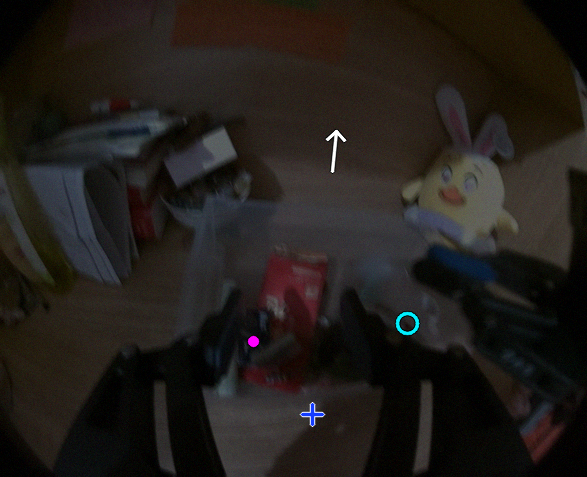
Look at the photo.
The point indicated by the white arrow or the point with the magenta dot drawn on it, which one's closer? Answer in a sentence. Between the point with the magenta dot drawn on it and the point indicated by the white arrow, the one more in the foreground is the point with the magenta dot drawn on it.
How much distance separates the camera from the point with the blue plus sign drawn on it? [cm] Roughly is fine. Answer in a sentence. The range from the camera to the point with the blue plus sign drawn on it is 14cm.
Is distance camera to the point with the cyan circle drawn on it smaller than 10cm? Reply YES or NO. NO
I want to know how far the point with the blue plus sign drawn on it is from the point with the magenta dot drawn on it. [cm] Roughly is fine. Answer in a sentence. The Euclidean distance from the point with the blue plus sign drawn on it to the point with the magenta dot drawn on it measures 8cm.
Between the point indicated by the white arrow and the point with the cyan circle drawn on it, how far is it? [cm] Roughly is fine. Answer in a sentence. From the point with the cyan circle drawn on it to the point indicated by the white arrow it is 26cm.
